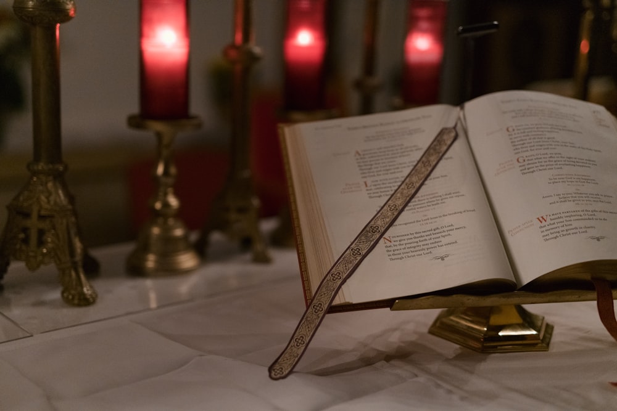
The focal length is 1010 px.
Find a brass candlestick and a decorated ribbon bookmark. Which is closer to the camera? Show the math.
Brass candlestick: at (165, 209), depth ≈ 160.8 cm
Decorated ribbon bookmark: at (359, 255), depth ≈ 123.6 cm
Comparison: 123.6 < 160.8
Answer: decorated ribbon bookmark
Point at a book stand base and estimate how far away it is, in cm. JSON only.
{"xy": [494, 328], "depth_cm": 131.9}
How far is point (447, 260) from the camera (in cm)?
123.1
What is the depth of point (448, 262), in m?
1.230
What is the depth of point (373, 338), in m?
1.350
